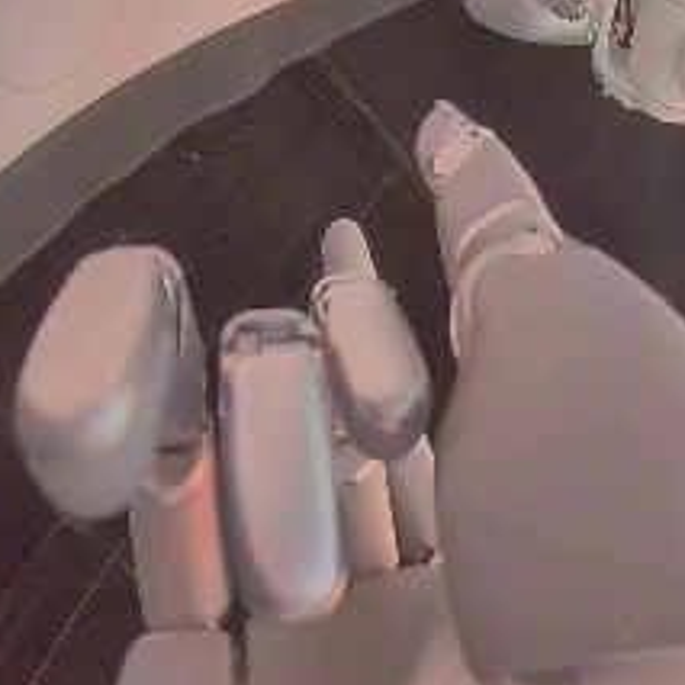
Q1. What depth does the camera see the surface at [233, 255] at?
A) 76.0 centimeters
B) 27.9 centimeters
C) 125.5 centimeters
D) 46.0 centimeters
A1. A) 76.0 centimeters

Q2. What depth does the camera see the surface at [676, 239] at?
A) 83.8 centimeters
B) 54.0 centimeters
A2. A) 83.8 centimeters

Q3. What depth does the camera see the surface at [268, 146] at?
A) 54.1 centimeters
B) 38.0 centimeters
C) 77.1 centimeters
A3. C) 77.1 centimeters

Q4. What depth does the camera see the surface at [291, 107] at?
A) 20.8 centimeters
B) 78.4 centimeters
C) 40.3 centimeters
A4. B) 78.4 centimeters

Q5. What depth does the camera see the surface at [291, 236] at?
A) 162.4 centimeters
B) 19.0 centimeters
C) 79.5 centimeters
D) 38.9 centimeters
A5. C) 79.5 centimeters

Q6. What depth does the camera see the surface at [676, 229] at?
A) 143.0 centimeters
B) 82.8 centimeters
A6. B) 82.8 centimeters

